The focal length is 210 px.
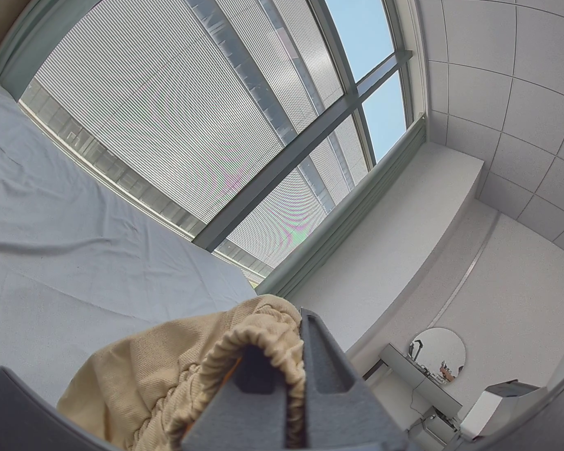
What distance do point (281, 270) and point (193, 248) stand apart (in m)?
0.898

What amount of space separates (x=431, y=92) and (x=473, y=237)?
6.267 feet

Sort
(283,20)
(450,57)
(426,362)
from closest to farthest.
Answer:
1. (283,20)
2. (450,57)
3. (426,362)

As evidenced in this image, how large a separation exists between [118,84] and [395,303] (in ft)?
8.625

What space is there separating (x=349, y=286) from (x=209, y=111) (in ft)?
6.092

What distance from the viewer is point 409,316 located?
2.207 metres

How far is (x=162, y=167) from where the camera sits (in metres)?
1.070

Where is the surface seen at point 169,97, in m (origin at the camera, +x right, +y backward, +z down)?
(-0.583, -0.890, -0.637)

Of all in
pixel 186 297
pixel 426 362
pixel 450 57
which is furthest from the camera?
pixel 426 362

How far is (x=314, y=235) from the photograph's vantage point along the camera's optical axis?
6.307 ft

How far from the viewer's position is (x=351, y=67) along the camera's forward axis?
141.3cm

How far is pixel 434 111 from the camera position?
189.4 cm

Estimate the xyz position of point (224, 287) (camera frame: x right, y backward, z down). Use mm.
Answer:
(-318, -1150, 349)

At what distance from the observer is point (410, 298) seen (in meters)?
2.289

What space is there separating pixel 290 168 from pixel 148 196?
3.054 feet

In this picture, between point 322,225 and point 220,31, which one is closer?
point 220,31

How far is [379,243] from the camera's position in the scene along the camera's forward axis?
2035 millimetres

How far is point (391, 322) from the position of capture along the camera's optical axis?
2.276m

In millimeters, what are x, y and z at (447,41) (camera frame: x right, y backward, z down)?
(1450, -1101, -1562)

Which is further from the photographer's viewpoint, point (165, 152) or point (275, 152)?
point (275, 152)

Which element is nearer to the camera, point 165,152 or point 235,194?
point 165,152

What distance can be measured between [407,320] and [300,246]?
1.646 m

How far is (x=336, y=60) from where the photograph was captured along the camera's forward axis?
127.5 cm
